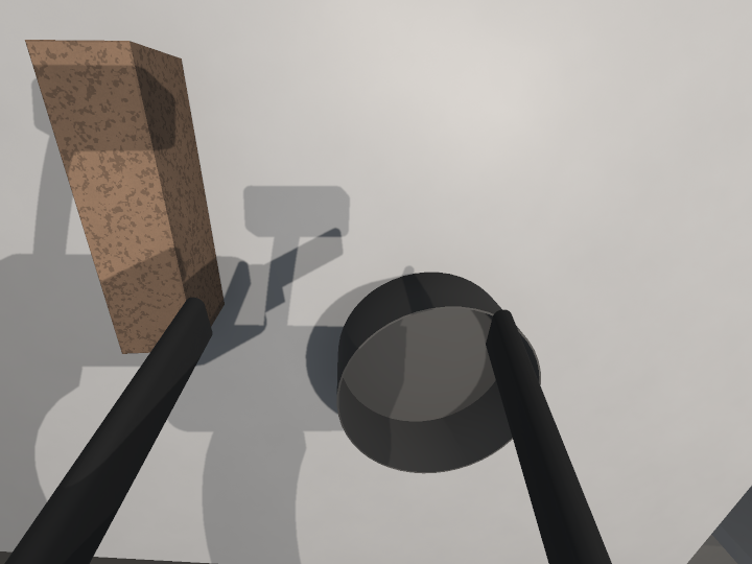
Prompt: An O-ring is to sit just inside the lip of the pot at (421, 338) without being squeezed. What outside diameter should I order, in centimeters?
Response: 13.7

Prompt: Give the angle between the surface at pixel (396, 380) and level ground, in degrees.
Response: 0

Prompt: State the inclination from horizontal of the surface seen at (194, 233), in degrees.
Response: 90

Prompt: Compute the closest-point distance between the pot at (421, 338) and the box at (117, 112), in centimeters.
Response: 8.8

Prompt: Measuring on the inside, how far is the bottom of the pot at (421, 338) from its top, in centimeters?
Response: 5.2

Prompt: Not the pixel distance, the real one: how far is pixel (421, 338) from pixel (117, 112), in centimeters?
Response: 23.4

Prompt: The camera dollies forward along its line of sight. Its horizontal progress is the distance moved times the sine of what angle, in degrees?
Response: 24

